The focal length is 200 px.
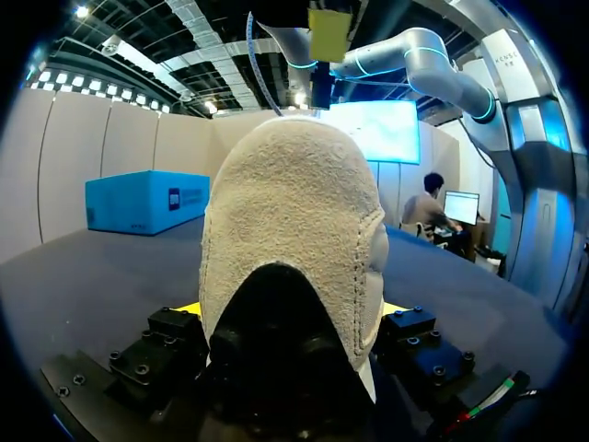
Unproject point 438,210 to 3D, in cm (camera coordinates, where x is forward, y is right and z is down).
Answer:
(155.1, 145.9, -15.0)

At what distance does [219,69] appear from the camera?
3044 mm

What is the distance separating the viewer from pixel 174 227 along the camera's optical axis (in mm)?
428

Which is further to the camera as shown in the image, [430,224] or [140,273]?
[430,224]

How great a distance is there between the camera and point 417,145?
1.42 metres

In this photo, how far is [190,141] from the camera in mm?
2242

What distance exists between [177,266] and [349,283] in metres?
0.24

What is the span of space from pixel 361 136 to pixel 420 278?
1.85 metres

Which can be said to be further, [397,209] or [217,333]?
[397,209]

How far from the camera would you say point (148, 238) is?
320 mm

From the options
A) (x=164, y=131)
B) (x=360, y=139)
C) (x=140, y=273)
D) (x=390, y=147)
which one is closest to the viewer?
(x=140, y=273)

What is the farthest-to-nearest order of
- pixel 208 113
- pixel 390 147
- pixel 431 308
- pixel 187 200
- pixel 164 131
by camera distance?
pixel 208 113 > pixel 164 131 > pixel 390 147 > pixel 187 200 > pixel 431 308

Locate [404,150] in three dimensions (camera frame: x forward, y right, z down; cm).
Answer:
(149.9, 103.6, -69.5)

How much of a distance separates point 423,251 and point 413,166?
2.05m

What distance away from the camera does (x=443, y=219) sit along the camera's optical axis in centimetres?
154.5

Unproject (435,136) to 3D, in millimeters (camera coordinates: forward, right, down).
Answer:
(1856, 1883, -1169)

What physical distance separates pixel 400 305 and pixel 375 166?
215.7cm

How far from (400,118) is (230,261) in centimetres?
202.9

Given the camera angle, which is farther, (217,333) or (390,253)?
(390,253)

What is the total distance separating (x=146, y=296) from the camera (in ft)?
0.47

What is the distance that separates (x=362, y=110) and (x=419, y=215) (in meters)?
1.20

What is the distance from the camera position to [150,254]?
0.804ft

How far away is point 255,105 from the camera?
4.95 metres
